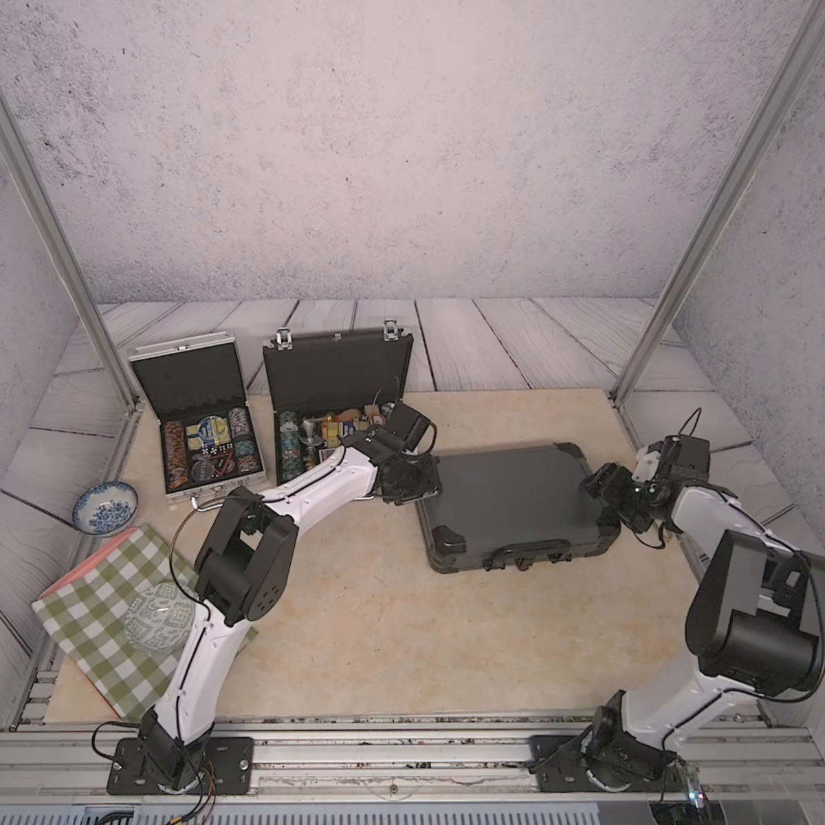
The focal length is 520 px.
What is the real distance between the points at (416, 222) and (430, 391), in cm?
42.0
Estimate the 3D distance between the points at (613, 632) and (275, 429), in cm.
74.4
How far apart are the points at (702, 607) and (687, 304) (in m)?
0.735
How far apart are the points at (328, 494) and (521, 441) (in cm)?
66.4
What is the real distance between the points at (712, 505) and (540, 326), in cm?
61.3
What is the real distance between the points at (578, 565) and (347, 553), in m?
0.424
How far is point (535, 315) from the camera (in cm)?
111.1
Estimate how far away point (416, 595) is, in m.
0.919
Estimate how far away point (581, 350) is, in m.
1.178
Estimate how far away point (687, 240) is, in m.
0.973
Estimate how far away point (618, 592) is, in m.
0.926
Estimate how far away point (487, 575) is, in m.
0.933
